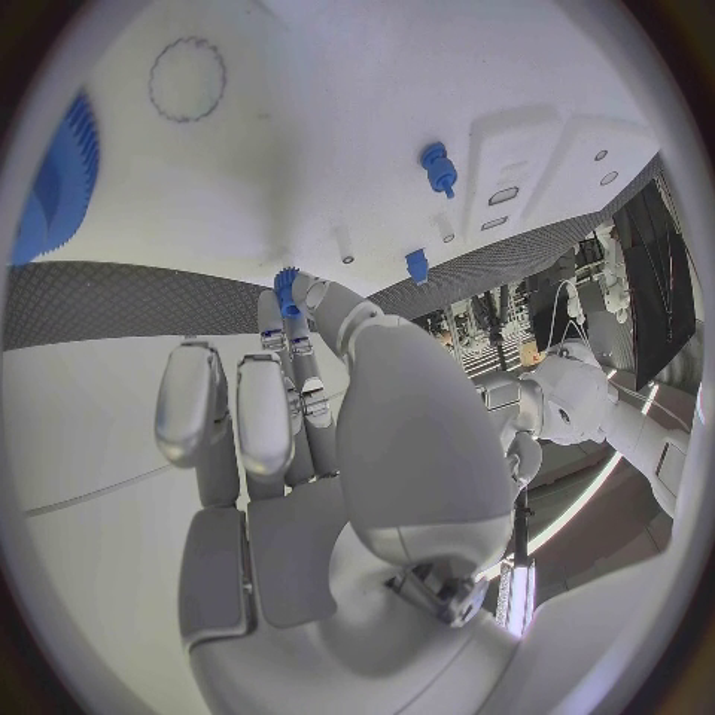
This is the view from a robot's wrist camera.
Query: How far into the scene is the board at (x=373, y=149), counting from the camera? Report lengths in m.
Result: 0.072 m
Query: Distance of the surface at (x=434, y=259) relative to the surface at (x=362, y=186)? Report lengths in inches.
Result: 5.9 in
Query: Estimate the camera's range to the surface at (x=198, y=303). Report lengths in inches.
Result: 6.6 in
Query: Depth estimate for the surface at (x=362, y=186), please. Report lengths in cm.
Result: 9.3 cm
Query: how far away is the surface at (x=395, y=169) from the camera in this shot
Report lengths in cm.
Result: 8.5 cm
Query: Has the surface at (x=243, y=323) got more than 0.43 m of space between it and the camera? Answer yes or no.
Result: no
